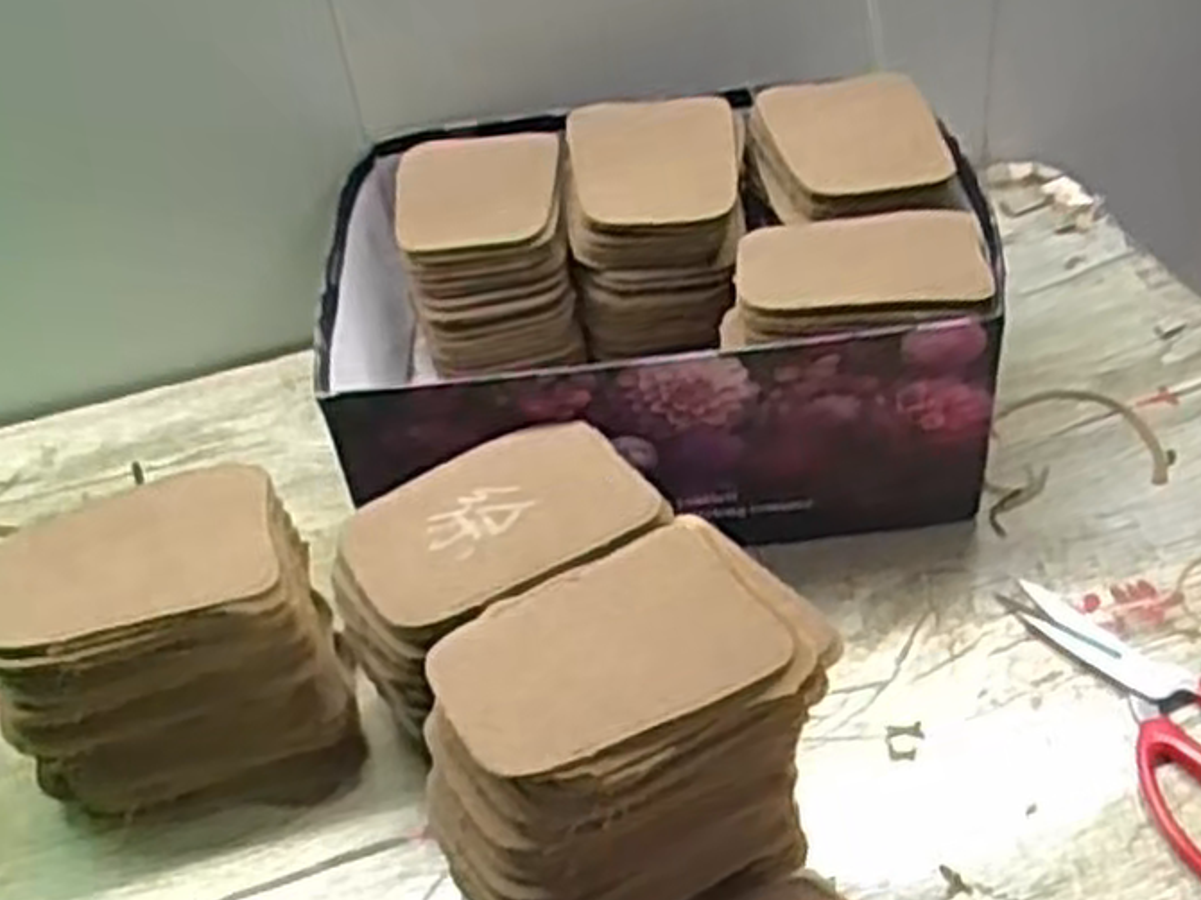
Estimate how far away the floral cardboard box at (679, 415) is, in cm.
70.6
